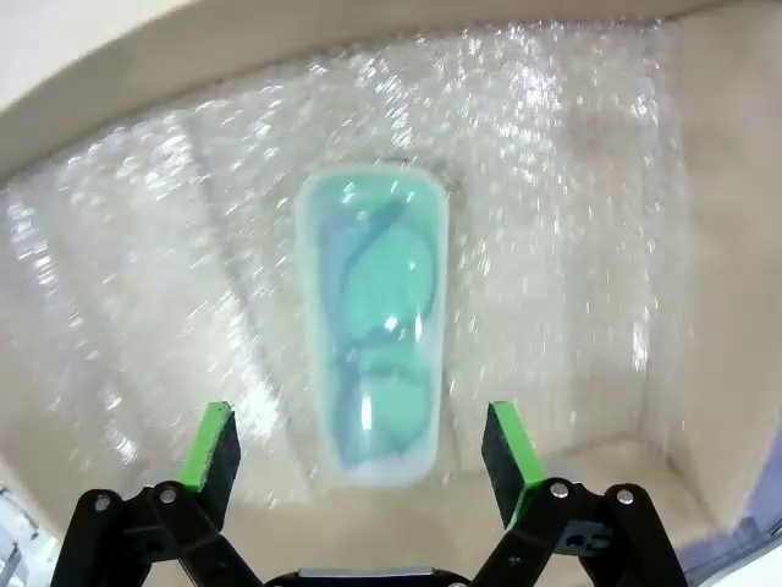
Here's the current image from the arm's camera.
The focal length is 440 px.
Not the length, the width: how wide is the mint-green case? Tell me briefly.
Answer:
Maybe 65 millimeters.
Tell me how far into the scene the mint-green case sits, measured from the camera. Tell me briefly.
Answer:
Maybe 192 millimeters.
